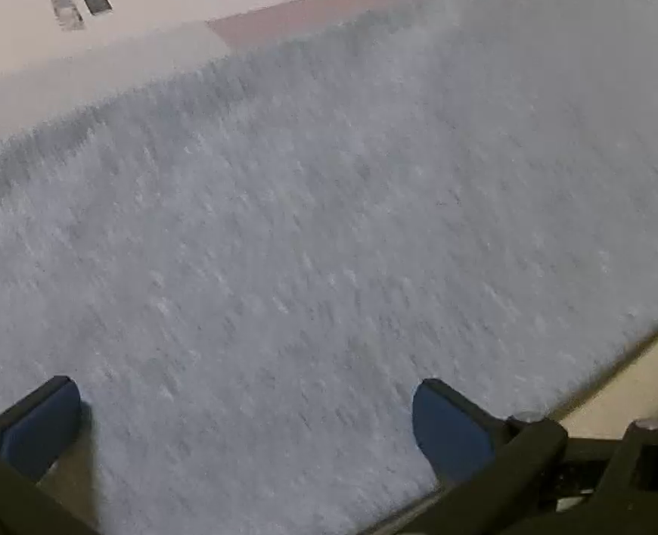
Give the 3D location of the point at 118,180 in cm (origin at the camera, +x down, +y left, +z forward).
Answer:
(-3.3, 7.8, 19.9)

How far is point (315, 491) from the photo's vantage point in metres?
0.14

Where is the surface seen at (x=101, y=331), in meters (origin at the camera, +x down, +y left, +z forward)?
(0.020, 0.069, 0.161)

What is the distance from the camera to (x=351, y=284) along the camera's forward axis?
18.1 cm

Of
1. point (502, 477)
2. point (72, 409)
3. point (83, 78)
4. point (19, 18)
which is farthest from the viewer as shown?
point (19, 18)

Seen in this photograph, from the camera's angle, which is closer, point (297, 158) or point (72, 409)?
point (72, 409)

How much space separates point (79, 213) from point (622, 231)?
210 mm

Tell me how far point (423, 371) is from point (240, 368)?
2.12 inches

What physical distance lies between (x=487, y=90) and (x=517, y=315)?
12.3 centimetres

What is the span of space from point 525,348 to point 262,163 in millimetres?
116

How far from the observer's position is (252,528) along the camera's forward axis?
13.3 cm

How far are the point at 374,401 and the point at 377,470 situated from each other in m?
0.02

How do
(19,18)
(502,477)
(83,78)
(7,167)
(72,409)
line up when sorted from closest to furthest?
1. (502,477)
2. (72,409)
3. (7,167)
4. (83,78)
5. (19,18)

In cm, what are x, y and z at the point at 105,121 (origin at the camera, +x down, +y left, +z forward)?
(-6.1, 9.1, 21.5)

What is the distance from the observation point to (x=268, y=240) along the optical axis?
18.9 cm

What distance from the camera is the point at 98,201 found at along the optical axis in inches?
7.55

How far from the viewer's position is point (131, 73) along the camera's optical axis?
0.832 feet

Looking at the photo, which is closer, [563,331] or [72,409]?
[72,409]

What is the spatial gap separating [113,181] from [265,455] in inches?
4.62

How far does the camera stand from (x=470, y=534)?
2.72 inches

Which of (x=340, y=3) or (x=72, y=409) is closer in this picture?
(x=72, y=409)

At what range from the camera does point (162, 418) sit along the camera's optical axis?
0.15m

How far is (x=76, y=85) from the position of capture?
0.24m
